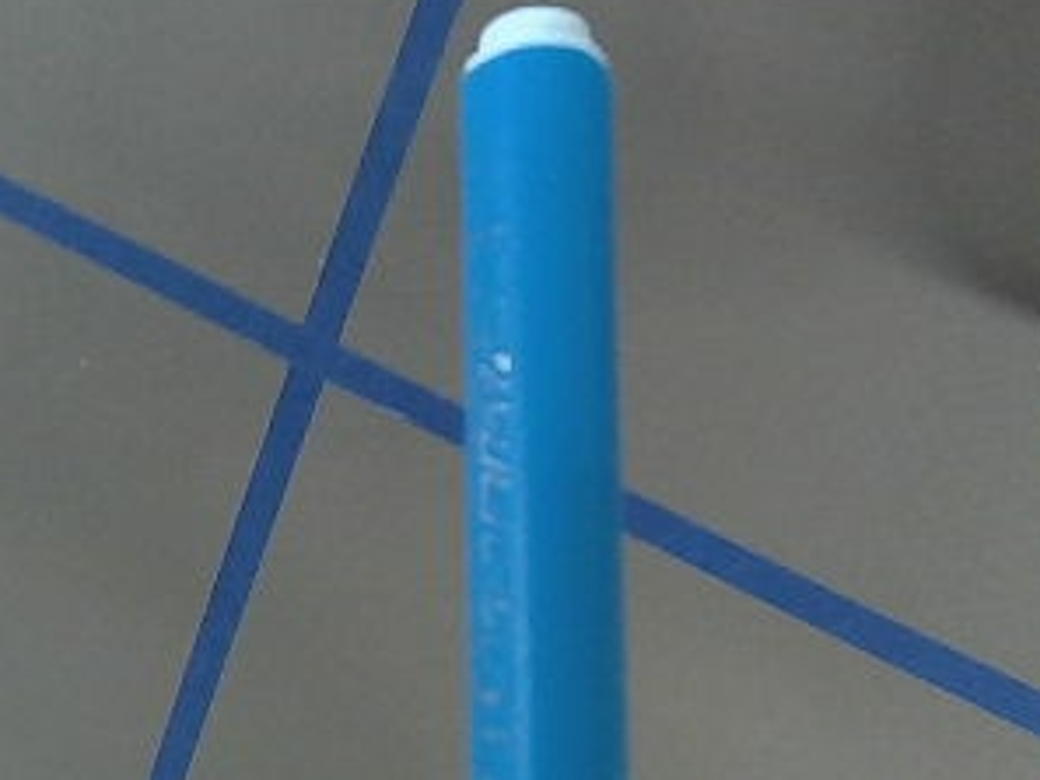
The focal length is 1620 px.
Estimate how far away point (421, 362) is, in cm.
39.3
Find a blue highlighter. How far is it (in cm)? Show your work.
Position in the image: (555, 564)
Endpoints: (469, 652), (623, 649)
Size in pixels = √((623 − 469)² + (652 − 649)²) = 154 px
Physical size ≈ 1.5 cm
Distance from the camera = focal length × physical size / size in pixels = 1620 × 1.5 / 154 = 15.8 cm
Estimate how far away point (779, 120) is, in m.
0.347
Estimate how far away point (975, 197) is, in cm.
33.7
